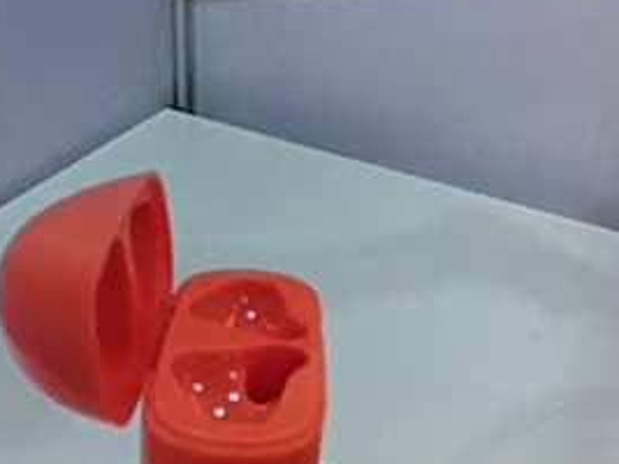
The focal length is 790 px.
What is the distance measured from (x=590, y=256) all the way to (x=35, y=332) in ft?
2.51

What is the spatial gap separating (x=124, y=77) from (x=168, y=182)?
0.17 meters

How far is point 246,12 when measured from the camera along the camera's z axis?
38.23 inches

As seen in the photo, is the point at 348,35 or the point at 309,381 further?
the point at 348,35

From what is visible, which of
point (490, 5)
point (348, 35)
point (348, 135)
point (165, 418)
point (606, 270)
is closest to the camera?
point (165, 418)

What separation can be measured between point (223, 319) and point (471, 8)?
2.636 feet

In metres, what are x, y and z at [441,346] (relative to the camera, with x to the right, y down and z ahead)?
(0.112, 0.098, 0.665)

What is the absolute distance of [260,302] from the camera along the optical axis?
0.10 metres

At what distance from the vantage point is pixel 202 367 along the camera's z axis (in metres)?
0.09

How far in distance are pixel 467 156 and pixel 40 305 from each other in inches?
34.58

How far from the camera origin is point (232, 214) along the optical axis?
0.82 metres

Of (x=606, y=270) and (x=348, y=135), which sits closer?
(x=606, y=270)

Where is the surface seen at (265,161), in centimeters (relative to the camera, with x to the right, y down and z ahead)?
(-5.2, -8.3, 92.4)

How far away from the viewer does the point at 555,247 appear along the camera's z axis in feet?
2.59

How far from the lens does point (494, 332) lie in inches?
26.73

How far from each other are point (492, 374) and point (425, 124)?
38.6 centimetres

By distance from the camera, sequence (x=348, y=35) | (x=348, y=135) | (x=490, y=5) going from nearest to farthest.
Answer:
(x=490, y=5)
(x=348, y=35)
(x=348, y=135)

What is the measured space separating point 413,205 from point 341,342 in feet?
0.78

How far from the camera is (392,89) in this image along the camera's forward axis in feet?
3.05

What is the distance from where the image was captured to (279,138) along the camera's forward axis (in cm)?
104.1

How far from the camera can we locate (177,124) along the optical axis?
996 millimetres

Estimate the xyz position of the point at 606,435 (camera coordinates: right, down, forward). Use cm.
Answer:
(23.1, 16.2, 57.9)

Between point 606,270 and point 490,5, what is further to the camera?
point 490,5
